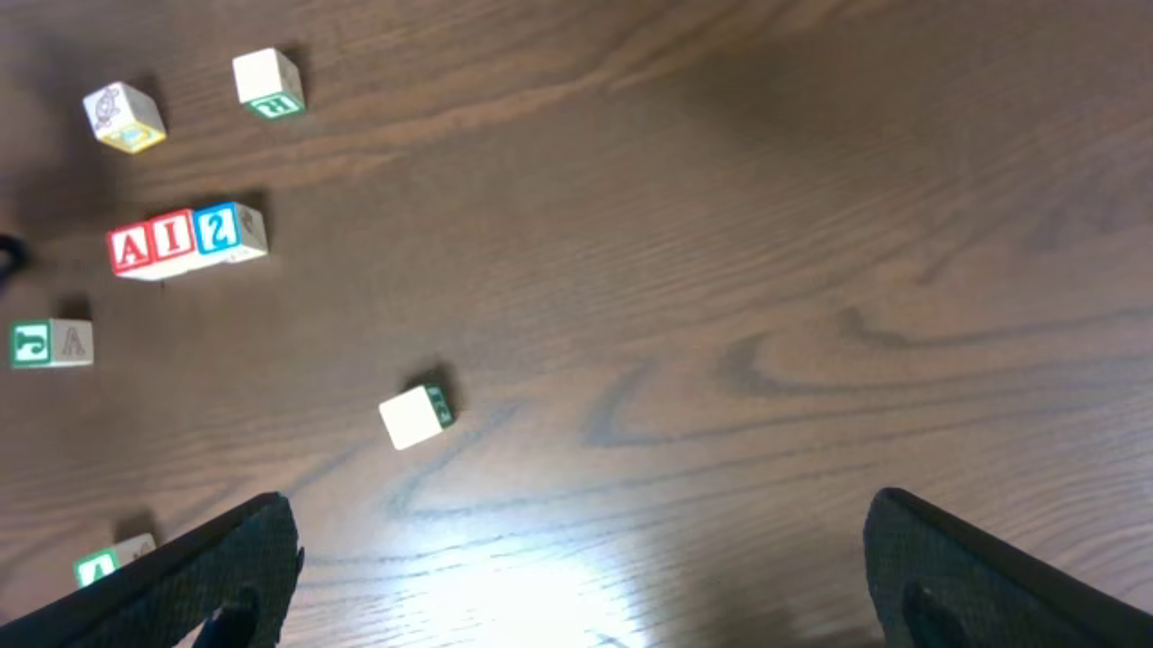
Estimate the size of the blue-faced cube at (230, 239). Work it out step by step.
Real span ≈ 3.8 cm
Edge pixels: (223, 203), (235, 261)
Span in pixels = √((235 − 223)² + (261 − 203)²) = 59 px
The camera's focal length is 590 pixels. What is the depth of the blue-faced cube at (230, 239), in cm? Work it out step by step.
Distance = focal length × real span ÷ span in pixels = 590 × 3.8 ÷ 59 = 38.0 cm
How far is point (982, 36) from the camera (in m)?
0.360
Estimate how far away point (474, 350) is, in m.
0.380
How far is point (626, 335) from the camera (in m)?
0.371
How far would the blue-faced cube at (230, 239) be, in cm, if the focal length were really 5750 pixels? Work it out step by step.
Distance = focal length × real span ÷ span in pixels = 5750 × 3.8 ÷ 59 = 370.3 cm
